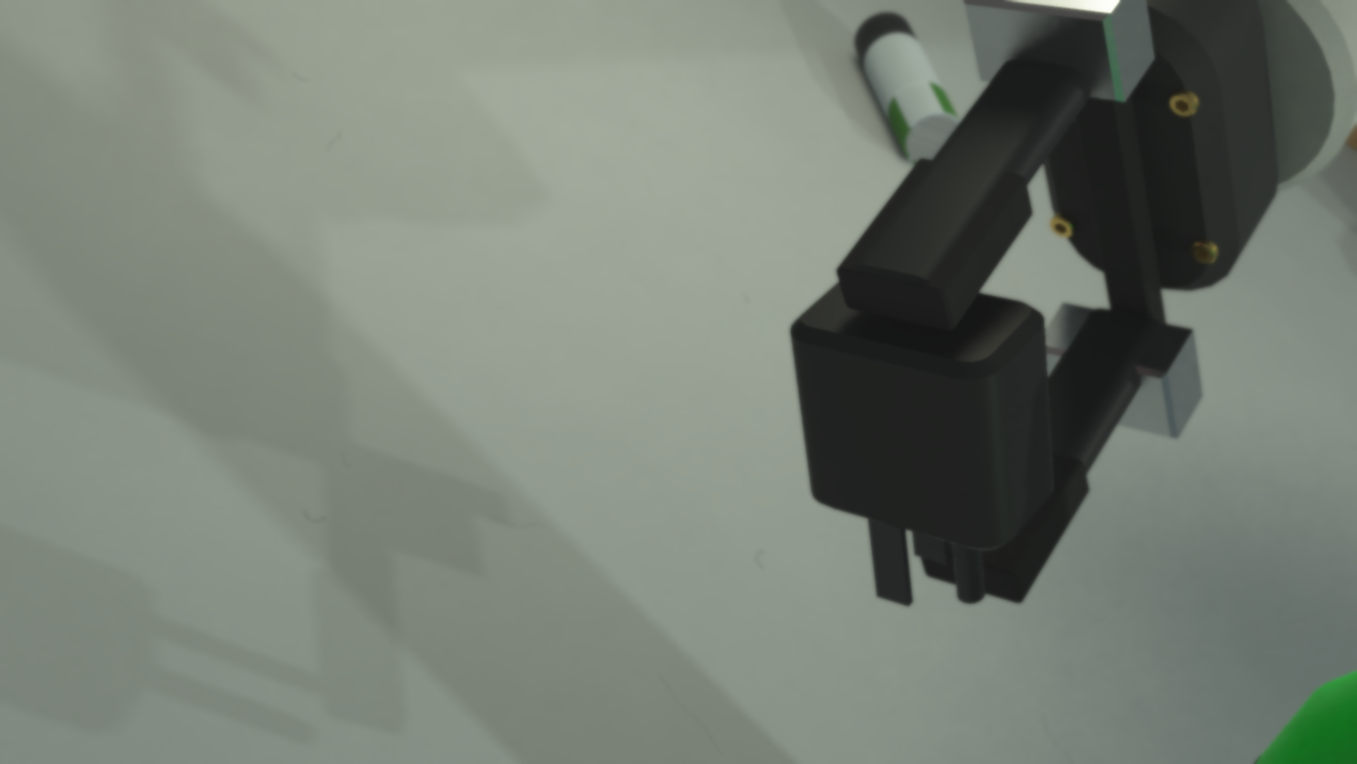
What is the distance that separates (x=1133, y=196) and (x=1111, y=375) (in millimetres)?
33

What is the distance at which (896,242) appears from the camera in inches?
12.34

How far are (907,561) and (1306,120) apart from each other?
4.56 inches

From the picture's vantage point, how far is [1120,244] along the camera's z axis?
0.377m

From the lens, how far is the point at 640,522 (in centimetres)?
45.8

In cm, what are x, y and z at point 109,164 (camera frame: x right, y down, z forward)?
(-13.3, -5.1, 48.0)

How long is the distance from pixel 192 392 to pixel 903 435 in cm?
17.5

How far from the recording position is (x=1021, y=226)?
0.320 meters

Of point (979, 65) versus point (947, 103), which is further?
point (947, 103)

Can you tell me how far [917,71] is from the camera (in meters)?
0.690

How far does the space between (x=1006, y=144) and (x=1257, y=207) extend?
7.8 centimetres

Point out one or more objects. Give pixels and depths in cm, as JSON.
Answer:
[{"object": "charger", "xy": [927, 430], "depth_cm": 31.3}]

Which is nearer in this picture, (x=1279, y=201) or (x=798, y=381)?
(x=798, y=381)

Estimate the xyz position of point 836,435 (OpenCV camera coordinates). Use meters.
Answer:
(0.025, 0.009, 0.326)

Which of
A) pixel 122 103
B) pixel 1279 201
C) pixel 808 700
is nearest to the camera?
pixel 808 700

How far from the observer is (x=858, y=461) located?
12.82 inches

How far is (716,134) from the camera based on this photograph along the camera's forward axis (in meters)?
0.634

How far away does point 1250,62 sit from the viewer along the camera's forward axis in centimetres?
36.0
